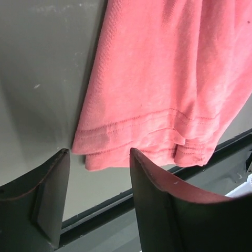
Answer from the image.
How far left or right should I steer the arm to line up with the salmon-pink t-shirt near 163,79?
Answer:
52 mm right
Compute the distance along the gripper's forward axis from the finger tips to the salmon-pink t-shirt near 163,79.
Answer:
~55 mm
